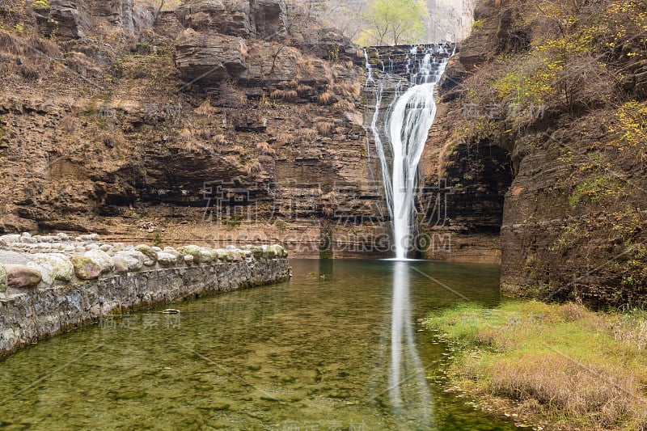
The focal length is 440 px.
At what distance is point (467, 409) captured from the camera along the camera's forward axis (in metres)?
3.74

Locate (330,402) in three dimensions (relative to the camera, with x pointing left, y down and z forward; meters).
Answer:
(-0.06, 1.63, 3.88)

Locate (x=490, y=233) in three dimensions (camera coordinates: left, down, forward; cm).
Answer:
(-949, 101, 2528)

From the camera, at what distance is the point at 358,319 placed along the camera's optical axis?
7.55 metres

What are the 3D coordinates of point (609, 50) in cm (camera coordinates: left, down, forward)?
(-573, -330, 891)

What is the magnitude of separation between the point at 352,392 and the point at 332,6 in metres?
79.1

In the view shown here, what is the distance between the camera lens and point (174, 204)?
2686cm

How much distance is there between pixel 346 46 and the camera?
34.4 m

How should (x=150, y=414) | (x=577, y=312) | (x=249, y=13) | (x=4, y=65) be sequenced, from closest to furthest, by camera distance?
(x=150, y=414) < (x=577, y=312) < (x=4, y=65) < (x=249, y=13)

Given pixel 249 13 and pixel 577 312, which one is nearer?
pixel 577 312

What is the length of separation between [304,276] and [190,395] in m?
10.7

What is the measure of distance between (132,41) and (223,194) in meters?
14.0

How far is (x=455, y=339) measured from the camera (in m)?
6.04

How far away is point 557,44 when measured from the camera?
9.64m

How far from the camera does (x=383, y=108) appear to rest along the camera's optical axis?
99.9 feet

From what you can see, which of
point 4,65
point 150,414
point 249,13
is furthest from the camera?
point 249,13

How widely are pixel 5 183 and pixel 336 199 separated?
17.5 metres

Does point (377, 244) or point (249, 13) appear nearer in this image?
point (377, 244)

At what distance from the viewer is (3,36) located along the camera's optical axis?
85.0 feet

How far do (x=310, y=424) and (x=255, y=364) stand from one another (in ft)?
5.33

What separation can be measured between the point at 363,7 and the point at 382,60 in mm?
48864

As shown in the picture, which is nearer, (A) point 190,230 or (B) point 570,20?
(B) point 570,20

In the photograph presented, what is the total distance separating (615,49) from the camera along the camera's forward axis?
8875 mm
